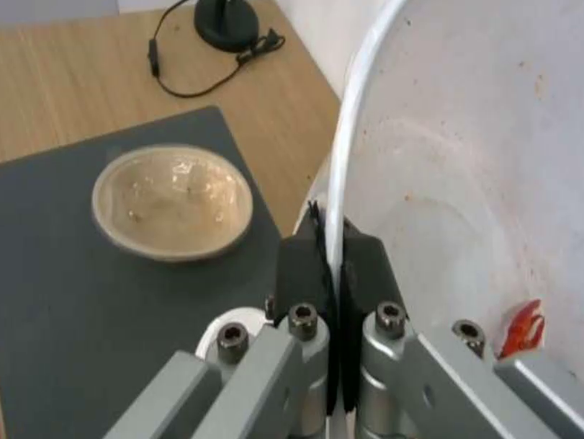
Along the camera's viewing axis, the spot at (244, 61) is 77.4 cm out.
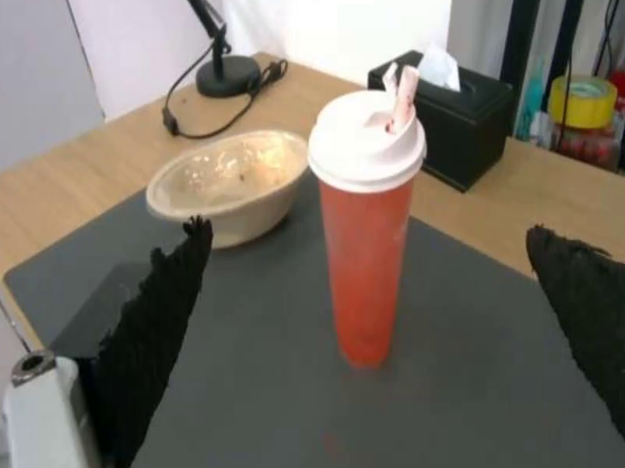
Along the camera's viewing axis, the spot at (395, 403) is 35.2 cm out.
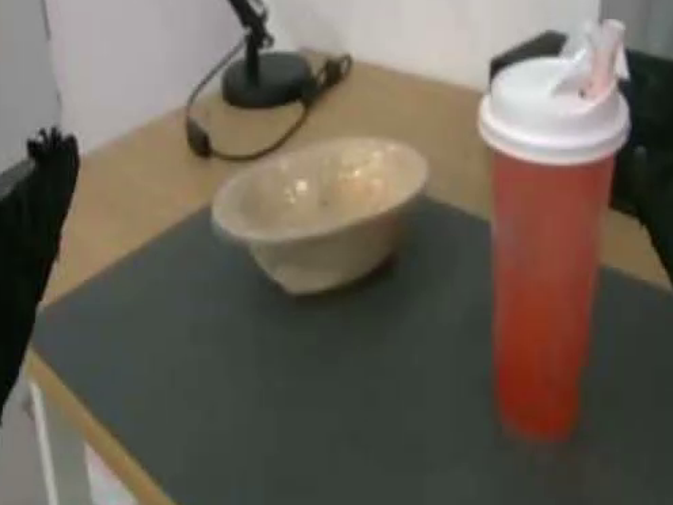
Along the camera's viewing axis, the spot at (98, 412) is 54.6 cm out.
